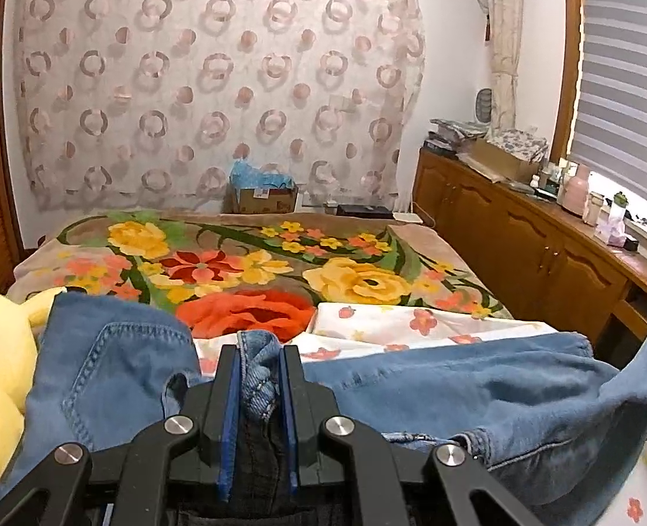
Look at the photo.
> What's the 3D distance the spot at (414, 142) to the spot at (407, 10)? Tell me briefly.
Approximately 0.785 meters.
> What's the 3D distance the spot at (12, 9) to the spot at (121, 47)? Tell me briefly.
Approximately 0.687 meters.
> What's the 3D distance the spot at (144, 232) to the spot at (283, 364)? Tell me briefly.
Approximately 1.072 meters.
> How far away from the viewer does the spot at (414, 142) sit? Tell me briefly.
It's roughly 1.993 meters from the lens.
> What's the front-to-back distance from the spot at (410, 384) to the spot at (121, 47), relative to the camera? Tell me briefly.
Around 0.981 meters deeper.
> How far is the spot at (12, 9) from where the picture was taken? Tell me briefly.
Its depth is about 0.911 meters.
